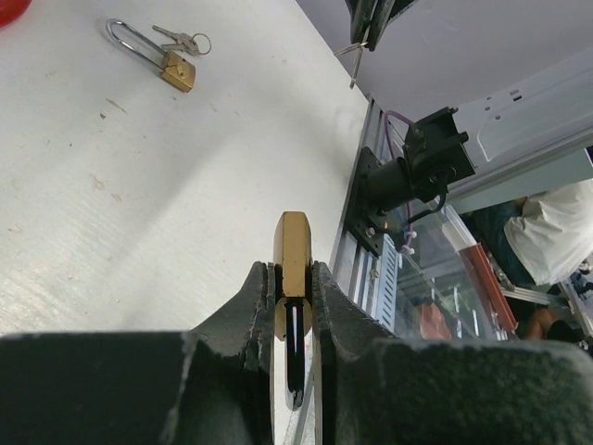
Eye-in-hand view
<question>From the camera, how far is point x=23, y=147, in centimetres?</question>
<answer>19.7</answer>
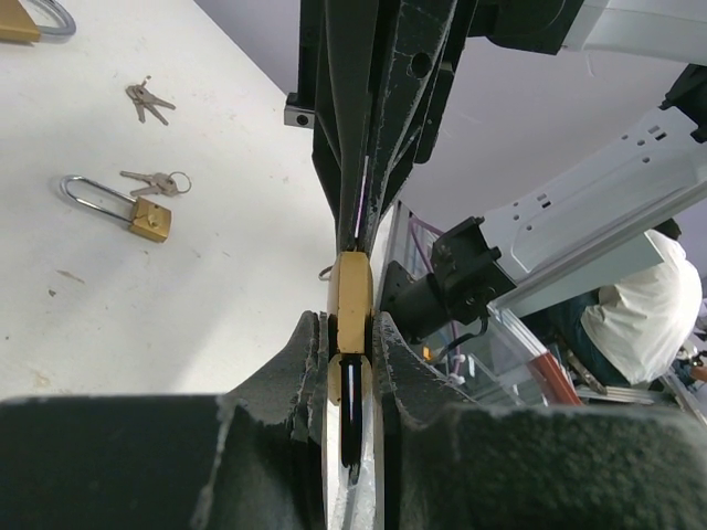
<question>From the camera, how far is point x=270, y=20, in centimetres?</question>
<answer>64.0</answer>
